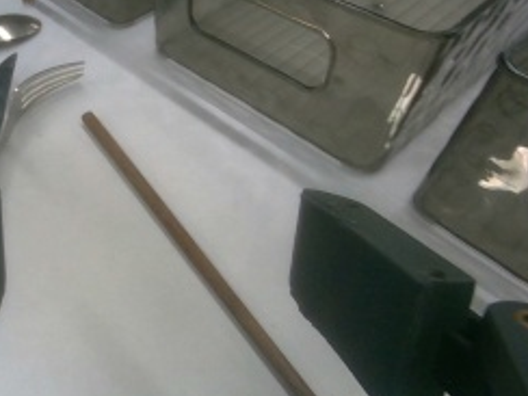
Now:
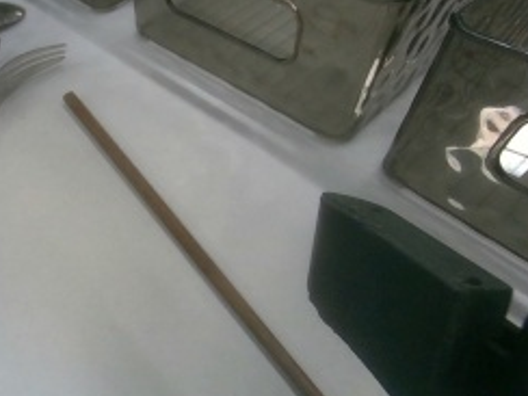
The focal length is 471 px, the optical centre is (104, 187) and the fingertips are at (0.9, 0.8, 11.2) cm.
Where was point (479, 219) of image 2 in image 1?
[515, 262]
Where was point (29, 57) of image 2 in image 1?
[47, 74]
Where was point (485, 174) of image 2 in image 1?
[522, 214]
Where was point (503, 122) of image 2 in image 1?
out of view
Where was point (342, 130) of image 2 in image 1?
[371, 161]
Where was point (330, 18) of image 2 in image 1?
[365, 49]
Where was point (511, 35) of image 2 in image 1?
out of view
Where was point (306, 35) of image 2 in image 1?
[338, 65]
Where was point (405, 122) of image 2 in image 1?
[441, 157]
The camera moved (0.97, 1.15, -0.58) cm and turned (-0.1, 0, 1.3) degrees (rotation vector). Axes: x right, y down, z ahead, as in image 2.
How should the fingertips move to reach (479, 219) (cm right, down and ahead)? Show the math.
Same point in image 1: (515, 262)
Lens distortion: small
With the camera's turn undone = (515, 262) rotated by (0.1, 0, -1.3) degrees = (516, 252)
Disparity in x = 516 − 479 = 37 px
Pixels from centre = 516 − 104 = 412 px
Depth = (focal length × move right − pixels from centre × move ahead) / disparity = (471 × 0.97 − 412 × (-0.58)) / 37 = (456.87 − (-238.96)) / 37 = 695.83 / 37 = 18.8 cm
Right of the camera = (x − centre x) × depth / focal length = (479 − 104) × 18.8 / 471 = 15.0 cm
Down from the camera = (y − centre y) × depth / focal length = (219 − 187) × 18.8 / 471 = 1.3 cm
Offset = (right, down, depth) − fingertips = (15.0, 1.3, 18.8) − (0.9, 0.8, 11.2) = (14.1, 0.5, 7.6) cm
Between the fingers? no
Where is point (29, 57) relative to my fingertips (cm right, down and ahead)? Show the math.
Same point in image 1: (47, 74)
Lens distortion: small
With the camera's turn undone = (47, 74) rotated by (0.1, 0, -1.3) degrees = (44, 74)
Disparity in y = 74 − 57 = 17 px
Pixels from centre = 74 − 187 = -113 px
Depth = (focal length × move down − pixels from centre × move ahead) / disparity = (471 × 1.15 − (-113) × (-0.58)) / 17 = (541.65 − 65.54) / 17 = 476.11 / 17 = 28.0 cm
Right of the camera = (x − centre x) × depth / focal length = (29 − 104) × 28.0 / 471 = -4.5 cm
Down from the camera = (y − centre y) × depth / focal length = (57 − 187) × 28.0 / 471 = -7.7 cm
Offset = (right, down, depth) − fingertips = (-4.5, -7.7, 28.0) − (0.9, 0.8, 11.2) = (-5.4, -8.5, 16.8) cm
Between the fingers? no
